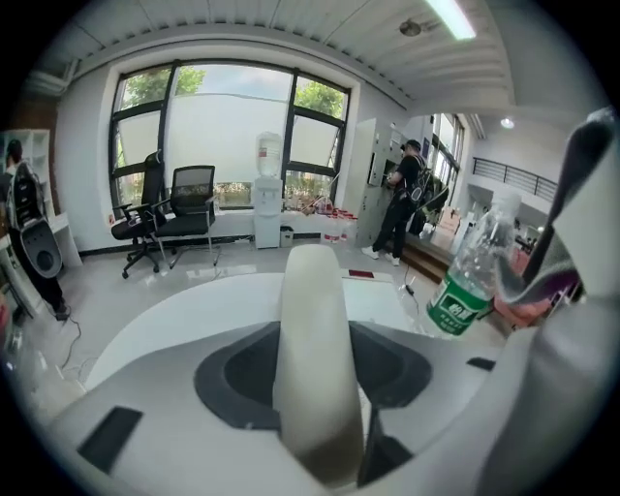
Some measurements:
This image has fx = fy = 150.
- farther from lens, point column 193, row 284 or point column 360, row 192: point column 360, row 192
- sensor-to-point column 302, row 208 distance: 2.25 m
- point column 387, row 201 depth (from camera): 2.13 m
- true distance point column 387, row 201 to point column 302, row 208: 1.37 m
